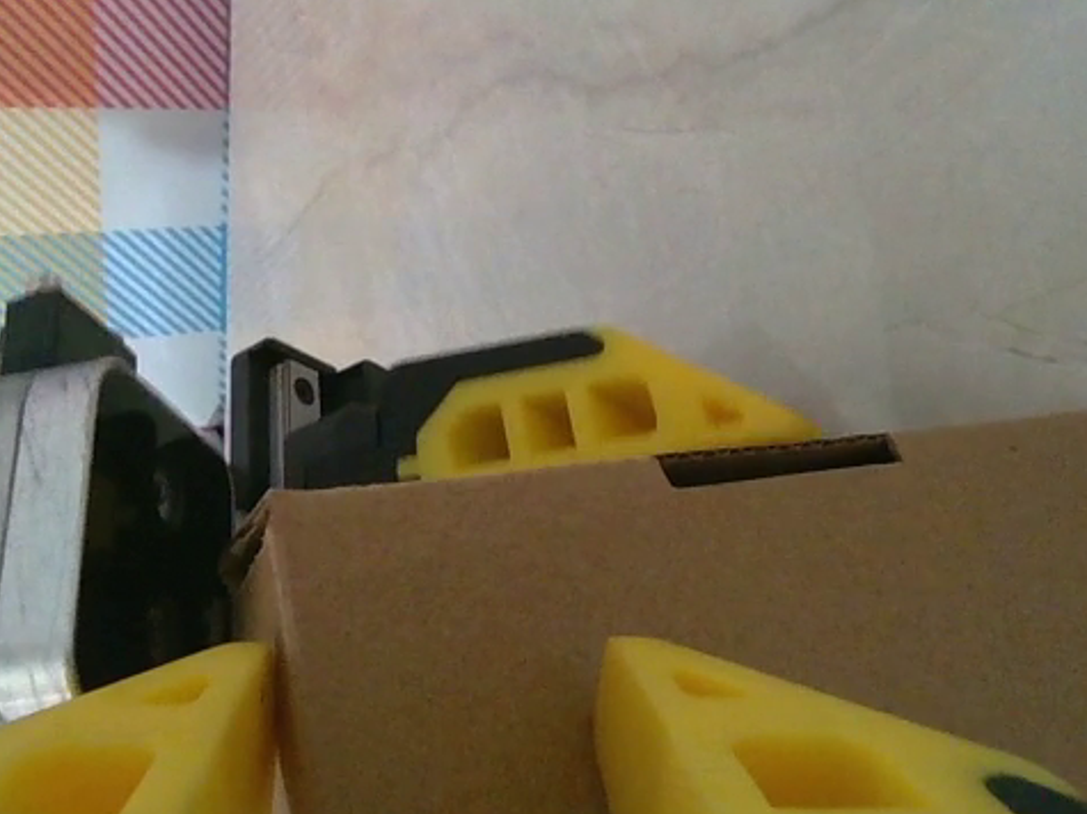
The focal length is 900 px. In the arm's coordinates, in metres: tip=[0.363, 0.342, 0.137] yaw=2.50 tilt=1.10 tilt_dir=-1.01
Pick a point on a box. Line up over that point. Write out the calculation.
Box: at (964, 584)
Going straight down, the gripper lands at: (440, 687)
Offset right in the picture ~ 0.013 m
Offset up in the picture ~ 0.002 m
Picture right, in the arm's axes = (cos(yaw), sin(yaw)) = (cos(2.50), sin(2.50)) = (-0.801, 0.598)
Picture up, in the arm's axes = (-sin(yaw), cos(yaw)) = (-0.598, -0.801)
Move = offset right * picture right + offset up * picture up = 0.013 * (-0.801, 0.598) + 0.002 * (-0.598, -0.801) = (-0.012, 0.006) m
Goal = tip + move = (0.363, 0.342) + (-0.012, 0.006) = (0.351, 0.348) m
Distance to move = sqrt((-0.012)**2 + 0.006**2) = 0.013 m
Lined up before the move (within 0.02 m)? 0.013 < 0.02, so yes
